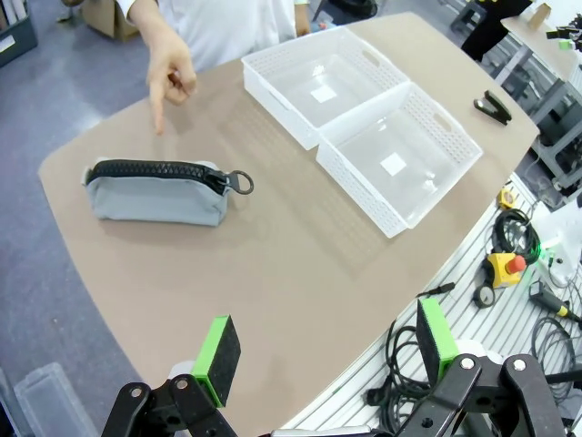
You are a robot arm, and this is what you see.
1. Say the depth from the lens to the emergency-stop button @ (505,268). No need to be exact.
67 cm
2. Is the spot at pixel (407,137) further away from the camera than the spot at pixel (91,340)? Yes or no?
no
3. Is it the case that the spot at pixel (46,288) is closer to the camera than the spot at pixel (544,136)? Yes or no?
yes
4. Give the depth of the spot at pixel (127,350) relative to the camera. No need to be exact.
40 cm
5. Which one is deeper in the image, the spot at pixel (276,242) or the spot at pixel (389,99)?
the spot at pixel (389,99)
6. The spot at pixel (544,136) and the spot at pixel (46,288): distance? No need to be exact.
336 cm
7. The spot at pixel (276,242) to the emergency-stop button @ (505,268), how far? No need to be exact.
56 cm
